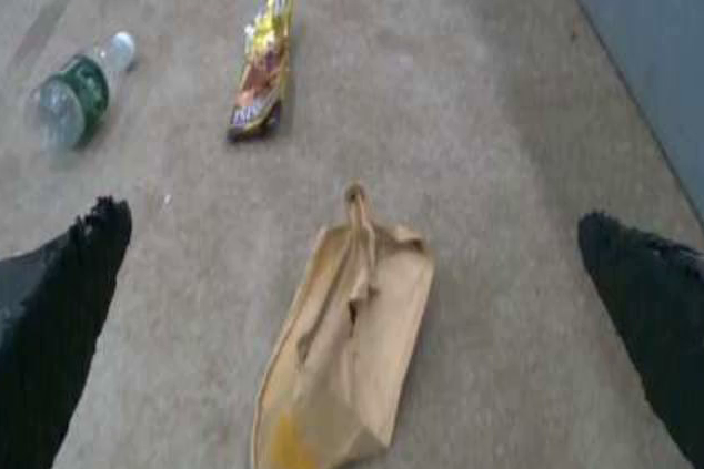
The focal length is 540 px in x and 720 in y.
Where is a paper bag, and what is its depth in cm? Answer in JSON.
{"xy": [342, 352], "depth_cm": 38.4}
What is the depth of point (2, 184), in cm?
62.3
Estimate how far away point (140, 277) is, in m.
0.507
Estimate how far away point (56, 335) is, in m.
0.083
